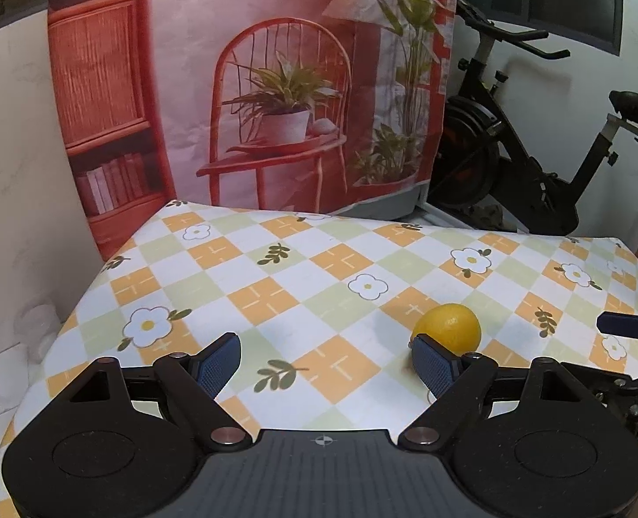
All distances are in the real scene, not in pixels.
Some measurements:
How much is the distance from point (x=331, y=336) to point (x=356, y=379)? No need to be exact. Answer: I get 5 centimetres.
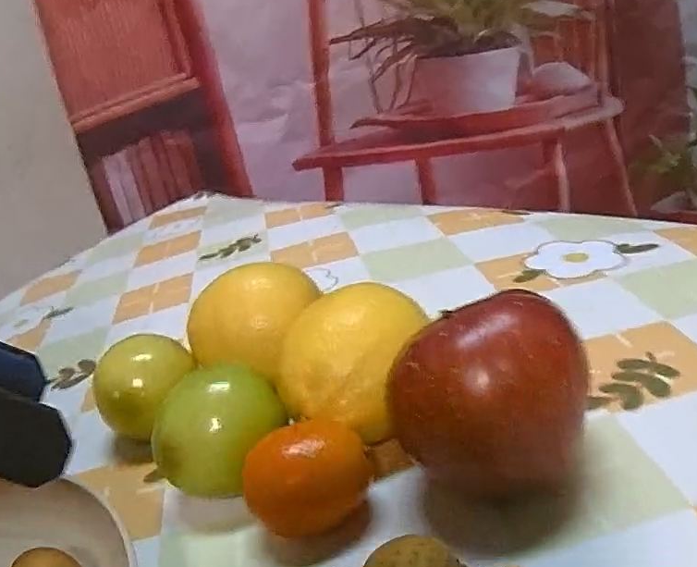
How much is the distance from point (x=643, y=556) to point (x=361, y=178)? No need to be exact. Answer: I get 80 centimetres.
